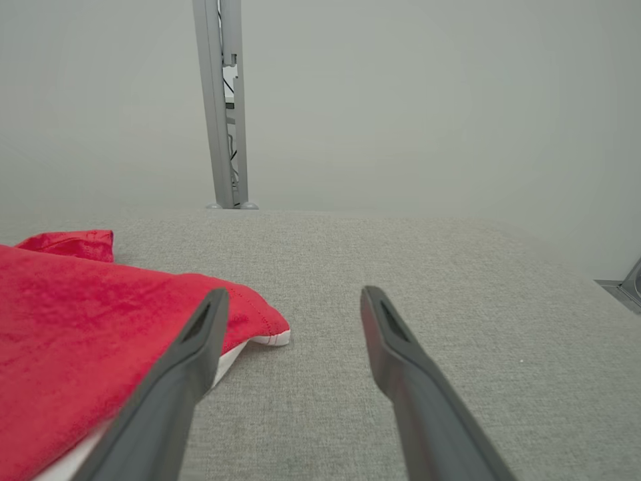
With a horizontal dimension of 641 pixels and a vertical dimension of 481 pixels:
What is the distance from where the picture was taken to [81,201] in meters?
0.60

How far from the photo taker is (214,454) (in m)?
0.15

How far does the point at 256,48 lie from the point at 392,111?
248mm

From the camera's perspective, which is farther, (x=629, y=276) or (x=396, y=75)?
(x=629, y=276)

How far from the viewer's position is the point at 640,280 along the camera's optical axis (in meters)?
0.81

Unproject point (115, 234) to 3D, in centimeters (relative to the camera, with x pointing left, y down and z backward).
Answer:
(19.8, -0.6, -30.1)

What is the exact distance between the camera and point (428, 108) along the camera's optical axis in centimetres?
58.2

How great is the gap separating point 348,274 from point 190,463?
174 millimetres

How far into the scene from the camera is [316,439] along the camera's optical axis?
158mm

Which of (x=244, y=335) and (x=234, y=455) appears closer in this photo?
(x=234, y=455)

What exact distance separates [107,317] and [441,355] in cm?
19.8

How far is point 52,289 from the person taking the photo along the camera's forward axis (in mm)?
162

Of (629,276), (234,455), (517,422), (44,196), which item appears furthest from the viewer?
(629,276)

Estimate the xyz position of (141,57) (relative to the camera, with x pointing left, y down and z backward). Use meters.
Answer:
(0.283, -0.291, -0.489)

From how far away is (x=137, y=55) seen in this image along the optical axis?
48.7cm

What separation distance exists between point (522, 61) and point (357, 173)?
1.026 feet

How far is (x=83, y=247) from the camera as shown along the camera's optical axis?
0.746 feet

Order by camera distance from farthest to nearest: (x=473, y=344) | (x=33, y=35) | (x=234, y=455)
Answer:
(x=33, y=35) > (x=473, y=344) > (x=234, y=455)

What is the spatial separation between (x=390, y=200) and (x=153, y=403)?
0.65 m

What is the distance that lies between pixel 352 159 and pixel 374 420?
0.52 metres

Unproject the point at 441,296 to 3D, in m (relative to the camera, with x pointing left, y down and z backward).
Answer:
(-0.093, 0.043, -0.267)

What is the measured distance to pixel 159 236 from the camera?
0.30m

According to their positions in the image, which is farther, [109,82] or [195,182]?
[195,182]
